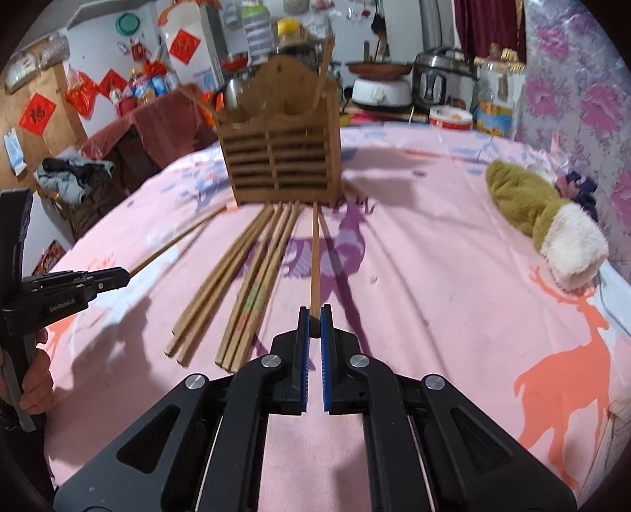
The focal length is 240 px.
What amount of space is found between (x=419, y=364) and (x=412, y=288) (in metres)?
0.065

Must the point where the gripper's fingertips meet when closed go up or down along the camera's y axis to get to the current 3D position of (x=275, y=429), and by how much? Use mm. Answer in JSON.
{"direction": "down", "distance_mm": 71}

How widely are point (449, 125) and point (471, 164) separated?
187mm

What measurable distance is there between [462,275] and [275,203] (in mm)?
239

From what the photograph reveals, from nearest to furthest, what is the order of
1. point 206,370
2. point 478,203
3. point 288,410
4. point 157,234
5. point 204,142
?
1. point 288,410
2. point 206,370
3. point 478,203
4. point 157,234
5. point 204,142

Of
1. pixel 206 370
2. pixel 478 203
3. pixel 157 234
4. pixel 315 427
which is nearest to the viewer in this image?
pixel 315 427

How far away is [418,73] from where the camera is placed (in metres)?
0.629

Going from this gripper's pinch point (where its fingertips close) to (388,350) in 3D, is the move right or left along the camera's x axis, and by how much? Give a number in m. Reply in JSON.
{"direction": "right", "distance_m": 0.047}

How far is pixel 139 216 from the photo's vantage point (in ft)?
1.207

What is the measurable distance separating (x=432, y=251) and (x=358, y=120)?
71.8cm

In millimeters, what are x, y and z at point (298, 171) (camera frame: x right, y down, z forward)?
(-21, -96, 279)

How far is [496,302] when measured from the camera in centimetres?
15.5

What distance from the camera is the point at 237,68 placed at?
62.53 inches

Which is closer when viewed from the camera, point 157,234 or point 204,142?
point 157,234

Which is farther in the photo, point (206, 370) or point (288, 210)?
point (288, 210)

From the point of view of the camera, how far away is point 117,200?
5.384ft

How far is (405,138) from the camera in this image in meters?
0.454

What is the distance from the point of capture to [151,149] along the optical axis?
4.377 ft

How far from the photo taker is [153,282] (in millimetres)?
226

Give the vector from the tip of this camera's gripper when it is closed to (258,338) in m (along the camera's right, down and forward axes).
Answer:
(-0.044, 0.028, 0.041)

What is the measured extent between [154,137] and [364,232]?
5.993 feet

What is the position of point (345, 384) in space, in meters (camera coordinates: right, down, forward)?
(0.010, 0.044, 0.072)

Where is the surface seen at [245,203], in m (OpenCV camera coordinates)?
(-0.099, -0.069, 0.328)

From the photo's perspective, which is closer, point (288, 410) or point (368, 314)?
point (288, 410)

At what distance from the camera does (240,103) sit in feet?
0.932

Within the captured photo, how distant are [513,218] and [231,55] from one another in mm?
2272

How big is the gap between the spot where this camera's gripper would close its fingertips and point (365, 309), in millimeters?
59
